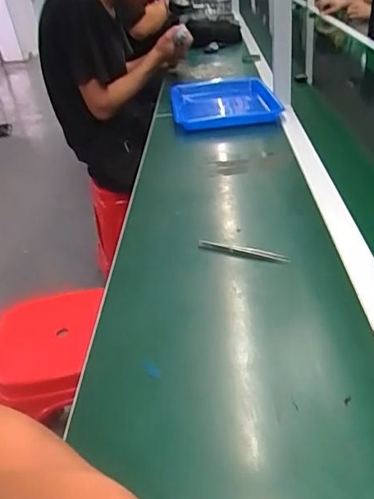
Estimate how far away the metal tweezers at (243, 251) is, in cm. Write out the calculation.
Opposite edges: (198, 244), (288, 259)
True size parallel to the image plane ≈ 12.2 cm
Size in pixels = √((288 - 198)² + (259 - 244)²) = 91 px
Focal length ≈ 460 px
Distance from the camera = focal length × true size / size in pixels = 460 × 12.2 / 91 = 61.7 cm
